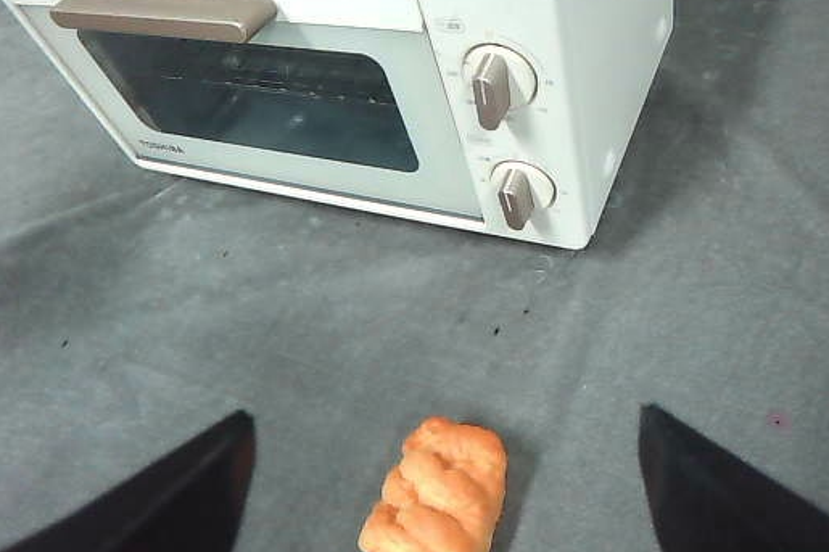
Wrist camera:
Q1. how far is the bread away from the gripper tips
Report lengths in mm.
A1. 230

